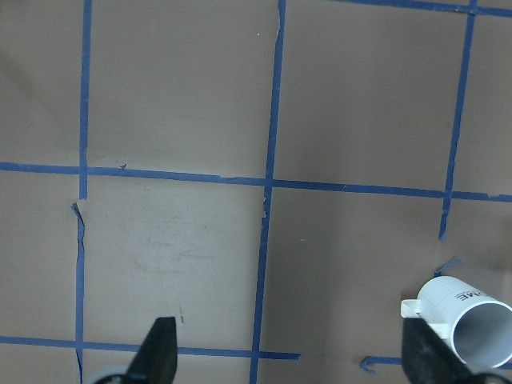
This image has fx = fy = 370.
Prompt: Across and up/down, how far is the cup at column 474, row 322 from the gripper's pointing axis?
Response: 26.4 centimetres to the right, then 14.4 centimetres down

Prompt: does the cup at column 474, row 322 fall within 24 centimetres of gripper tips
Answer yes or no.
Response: No

